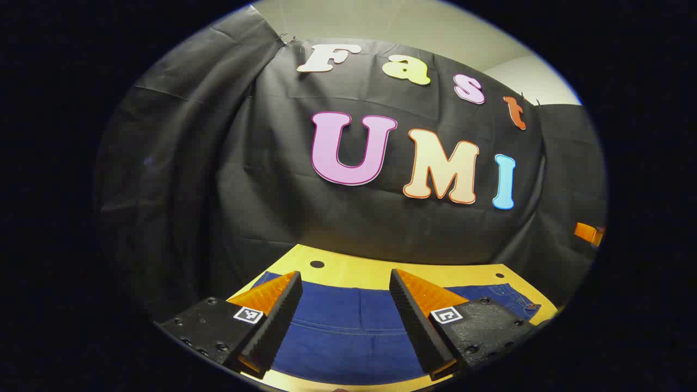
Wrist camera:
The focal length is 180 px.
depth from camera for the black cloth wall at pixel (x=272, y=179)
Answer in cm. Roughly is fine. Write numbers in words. Seventy centimetres.
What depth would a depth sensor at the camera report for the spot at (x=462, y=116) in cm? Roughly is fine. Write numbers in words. Fifty-seven centimetres.
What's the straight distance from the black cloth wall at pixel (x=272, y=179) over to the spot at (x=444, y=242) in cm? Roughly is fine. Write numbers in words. Eighty-two centimetres.
